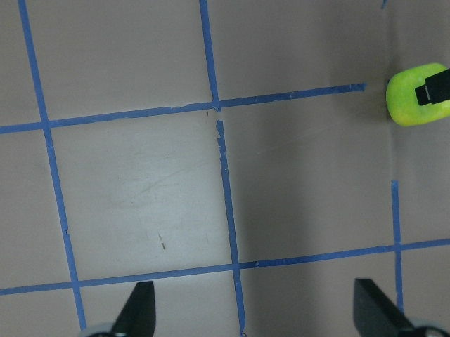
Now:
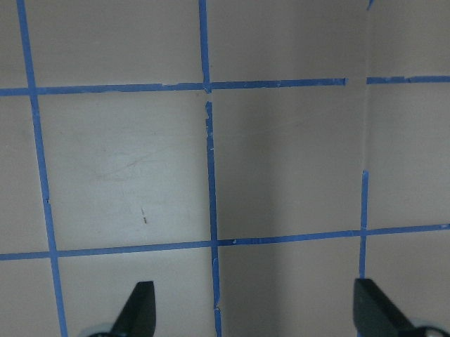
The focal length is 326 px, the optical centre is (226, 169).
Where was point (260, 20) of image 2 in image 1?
[267, 31]
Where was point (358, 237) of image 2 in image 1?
[392, 253]
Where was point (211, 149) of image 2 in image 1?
[226, 169]
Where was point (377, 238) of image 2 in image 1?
[413, 253]
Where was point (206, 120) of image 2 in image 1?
[218, 139]
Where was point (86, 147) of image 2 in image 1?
[100, 176]
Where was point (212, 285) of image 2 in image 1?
[237, 310]
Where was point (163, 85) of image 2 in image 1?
[172, 107]
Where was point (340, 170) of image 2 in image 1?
[366, 182]
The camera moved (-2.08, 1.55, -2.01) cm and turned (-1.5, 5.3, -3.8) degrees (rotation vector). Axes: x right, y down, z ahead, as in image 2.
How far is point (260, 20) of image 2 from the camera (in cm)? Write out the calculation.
In image 1: (267, 31)
Lens distortion: small
Without the rotation = (267, 31) rotated by (1.5, -5.3, 3.8) degrees = (246, 24)
Parallax in x = 246 - 260 = -14 px
Pixels from centre = 246 - 226 = 20 px
Depth = (focal length * move right - pixels from centre * move ahead) / parallax = (326 * (-2.08) - 20 * (-2.01)) / (-14) = (-678.08 - (-40.2)) / (-14) = -637.88 / (-14) = 45.6 cm
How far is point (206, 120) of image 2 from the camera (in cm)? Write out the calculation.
In image 1: (218, 139)
Lens distortion: small
Without the rotation = (218, 139) rotated by (1.5, -5.3, 3.8) degrees = (190, 129)
Parallax in x = 190 - 206 = -16 px
Pixels from centre = 190 - 226 = -36 px
Depth = (focal length * move right - pixels from centre * move ahead) / parallax = (326 * (-2.08) - (-36) * (-2.01)) / (-16) = (-678.08 - 72.36) / (-16) = -750.44 / (-16) = 46.9 cm
